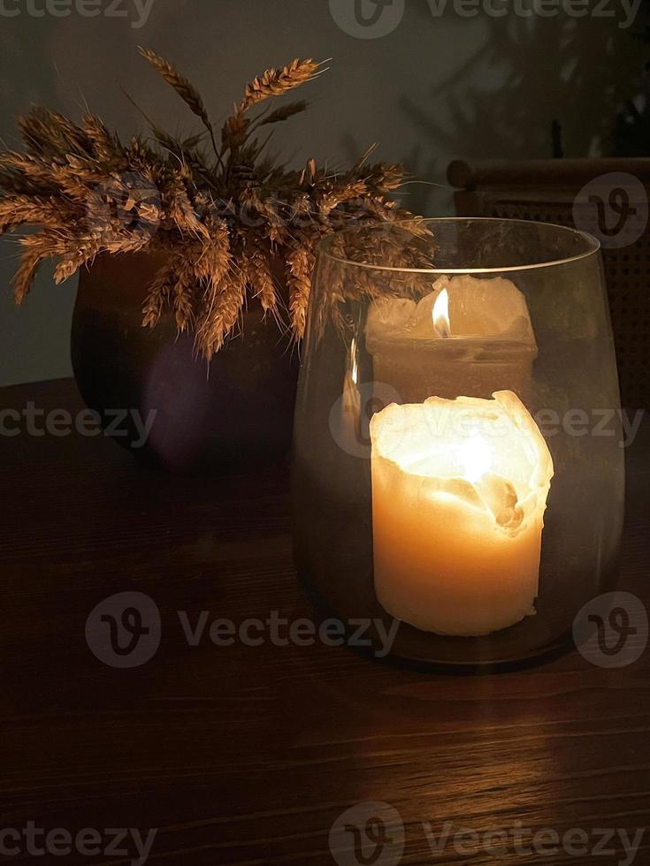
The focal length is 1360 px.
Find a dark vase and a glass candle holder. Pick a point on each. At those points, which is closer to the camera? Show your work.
Dark vase: pixel (179, 380), depth ≈ 76.1 cm
Glass candle holder: pixel (459, 437), depth ≈ 59.3 cm
Comparison: 59.3 < 76.1
Closer: glass candle holder
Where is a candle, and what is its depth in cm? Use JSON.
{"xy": [459, 512], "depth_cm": 59.1}
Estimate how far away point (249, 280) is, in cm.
70.8
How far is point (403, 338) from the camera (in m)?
0.604
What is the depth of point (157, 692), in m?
0.603
